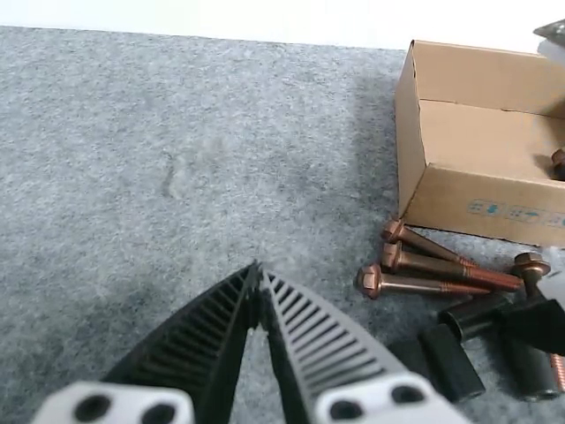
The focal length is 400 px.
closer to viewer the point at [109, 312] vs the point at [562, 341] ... the point at [562, 341]
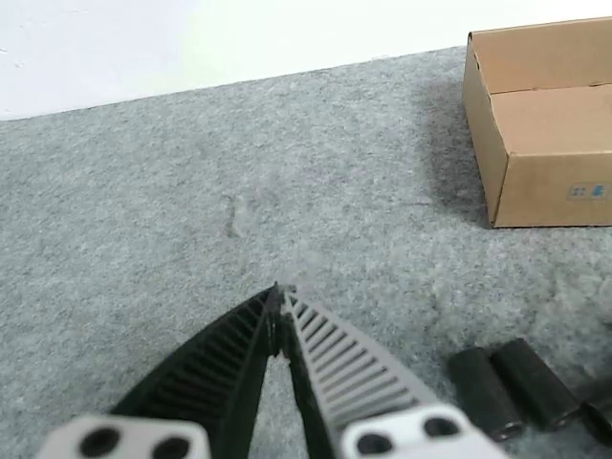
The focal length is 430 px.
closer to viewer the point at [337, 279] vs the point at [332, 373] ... the point at [332, 373]
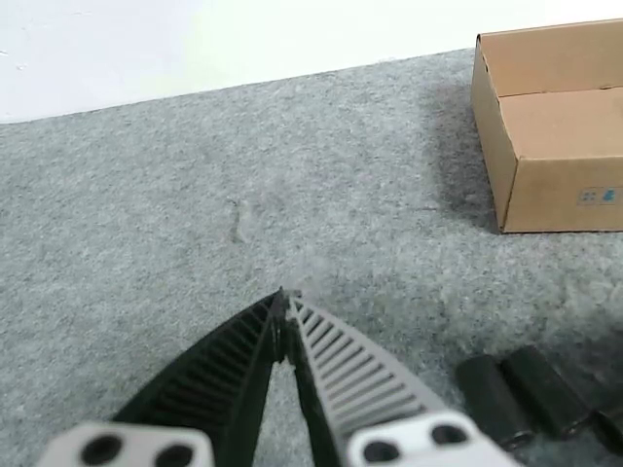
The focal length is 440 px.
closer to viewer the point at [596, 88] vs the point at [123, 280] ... the point at [123, 280]
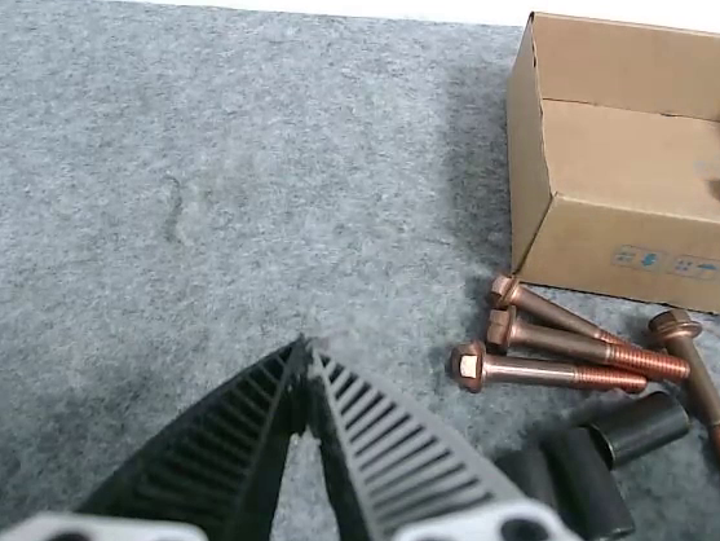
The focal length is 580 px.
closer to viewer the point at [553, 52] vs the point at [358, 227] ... the point at [358, 227]
